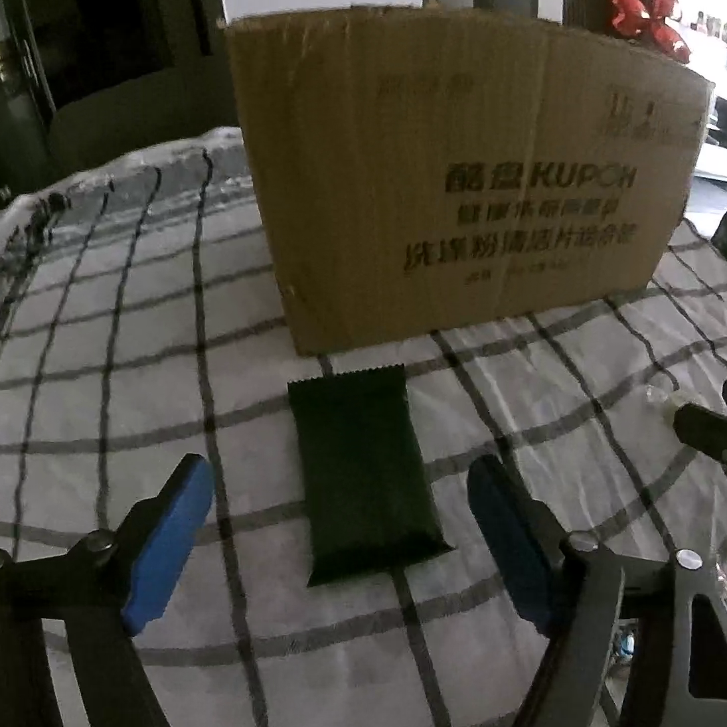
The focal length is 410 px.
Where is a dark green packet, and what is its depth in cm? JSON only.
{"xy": [370, 508], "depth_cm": 14.3}
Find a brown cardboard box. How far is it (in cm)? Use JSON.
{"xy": [448, 168], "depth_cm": 13.2}
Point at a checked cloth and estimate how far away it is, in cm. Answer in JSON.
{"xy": [119, 352], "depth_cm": 21.8}
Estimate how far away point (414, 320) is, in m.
0.193
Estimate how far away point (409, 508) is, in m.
0.141
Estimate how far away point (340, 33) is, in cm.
9.1
